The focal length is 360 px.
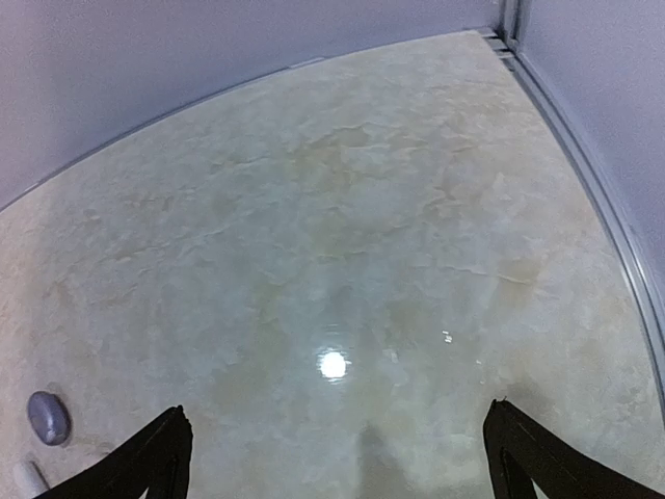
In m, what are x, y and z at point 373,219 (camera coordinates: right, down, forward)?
(0.031, -0.023, 0.280)

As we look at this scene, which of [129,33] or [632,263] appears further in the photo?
[129,33]

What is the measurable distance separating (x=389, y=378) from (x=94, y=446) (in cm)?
28.7

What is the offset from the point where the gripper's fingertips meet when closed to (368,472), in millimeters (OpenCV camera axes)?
(22, 99, 114)

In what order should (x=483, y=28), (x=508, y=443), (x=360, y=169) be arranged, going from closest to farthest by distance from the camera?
(x=508, y=443), (x=360, y=169), (x=483, y=28)

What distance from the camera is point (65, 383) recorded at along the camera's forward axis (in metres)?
0.282

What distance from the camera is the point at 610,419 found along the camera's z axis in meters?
0.180

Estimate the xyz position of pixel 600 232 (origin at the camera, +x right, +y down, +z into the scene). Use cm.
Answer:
(21.8, -1.3, 23.4)

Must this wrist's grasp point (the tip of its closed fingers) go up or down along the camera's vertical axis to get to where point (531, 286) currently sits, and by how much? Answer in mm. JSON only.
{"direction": "up", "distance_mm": 25}

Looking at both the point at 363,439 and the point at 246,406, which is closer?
the point at 363,439

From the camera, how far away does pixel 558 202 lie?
25.2 cm

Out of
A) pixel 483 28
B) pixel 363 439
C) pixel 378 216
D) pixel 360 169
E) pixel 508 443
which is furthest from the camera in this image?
pixel 483 28

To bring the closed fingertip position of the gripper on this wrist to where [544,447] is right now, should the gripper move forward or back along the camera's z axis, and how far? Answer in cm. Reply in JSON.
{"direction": "back", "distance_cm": 3.0}

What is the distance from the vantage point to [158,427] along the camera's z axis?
7.7 cm

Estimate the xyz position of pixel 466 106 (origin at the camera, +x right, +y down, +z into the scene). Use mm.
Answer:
(127, -137, 308)

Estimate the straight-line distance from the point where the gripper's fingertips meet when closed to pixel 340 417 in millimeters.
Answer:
148

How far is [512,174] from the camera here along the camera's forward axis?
270 millimetres

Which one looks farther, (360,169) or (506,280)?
(360,169)

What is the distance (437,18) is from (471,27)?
1.90 inches

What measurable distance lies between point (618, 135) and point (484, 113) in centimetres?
13.9

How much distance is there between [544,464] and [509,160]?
0.886 ft

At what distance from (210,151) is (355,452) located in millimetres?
315

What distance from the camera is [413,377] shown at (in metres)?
0.228

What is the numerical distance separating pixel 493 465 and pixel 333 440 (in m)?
0.161

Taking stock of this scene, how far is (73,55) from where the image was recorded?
298mm

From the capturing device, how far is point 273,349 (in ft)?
0.840

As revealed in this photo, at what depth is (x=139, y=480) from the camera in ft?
0.205
